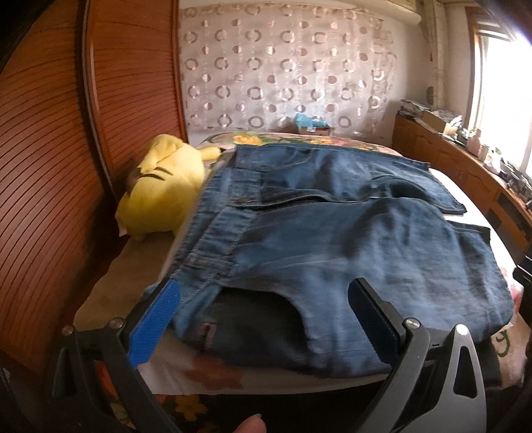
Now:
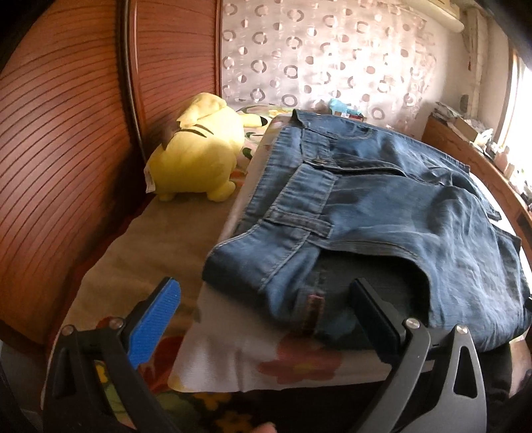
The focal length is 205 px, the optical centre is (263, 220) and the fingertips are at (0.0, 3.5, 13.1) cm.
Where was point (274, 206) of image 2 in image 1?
[192, 252]
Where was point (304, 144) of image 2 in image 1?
[234, 184]
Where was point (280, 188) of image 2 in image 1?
[201, 234]
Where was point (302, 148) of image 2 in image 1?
[230, 190]
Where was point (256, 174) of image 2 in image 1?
[188, 221]
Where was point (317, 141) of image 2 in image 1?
[247, 179]
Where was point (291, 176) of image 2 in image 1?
[212, 221]
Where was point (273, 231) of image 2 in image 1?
[189, 273]
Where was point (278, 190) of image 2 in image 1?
[200, 236]
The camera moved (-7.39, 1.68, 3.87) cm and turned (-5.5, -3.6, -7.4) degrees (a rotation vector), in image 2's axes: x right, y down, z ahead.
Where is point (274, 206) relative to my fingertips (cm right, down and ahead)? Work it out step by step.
Same point in image 1: (192, 252)
Lens distortion: small
With the camera's turn undone = (192, 252) rotated by (5.5, 3.6, 7.4) degrees = (204, 223)
Disparity in x = 204 - 274 = -70 px
Pixels from centre = 204 - 263 = -59 px
Depth = (focal length * move right - pixels from centre * move ahead) / disparity = (205 * (-7.39) - (-59) * 3.87) / (-70) = (-1514.95 - (-228.33)) / (-70) = -1286.62 / (-70) = 18.4 cm
Right of the camera = (x - centre x) * depth / focal length = (274 - 263) * 18.4 / 205 = 1.0 cm
Down from the camera = (y - centre y) * depth / focal length = (206 - 220) * 18.4 / 205 = -1.3 cm
From the fingertips = (right, down, depth) - fingertips = (1.0, -1.3, 18.4) - (0.0, 3.5, 13.1) = (1.0, -4.8, 5.3) cm
Between the fingers? no
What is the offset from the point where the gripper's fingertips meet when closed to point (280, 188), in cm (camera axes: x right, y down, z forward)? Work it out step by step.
Same point in image 1: (201, 234)
Lens distortion: small
With the camera's turn undone = (201, 234) rotated by (5.5, 3.6, 7.4) degrees = (215, 207)
Disparity in x = 215 - 280 = -65 px
Pixels from centre = 215 - 263 = -48 px
Depth = (focal length * move right - pixels from centre * move ahead) / disparity = (205 * (-7.39) - (-48) * 3.87) / (-65) = (-1514.95 - (-185.76)) / (-65) = -1329.19 / (-65) = 20.4 cm
Right of the camera = (x - centre x) * depth / focal length = (280 - 263) * 20.4 / 205 = 1.7 cm
Down from the camera = (y - centre y) * depth / focal length = (188 - 220) * 20.4 / 205 = -3.2 cm
From the fingertips = (right, down, depth) - fingertips = (1.7, -3.2, 20.4) - (0.0, 3.5, 13.1) = (1.7, -6.7, 7.3) cm
Between the fingers? no
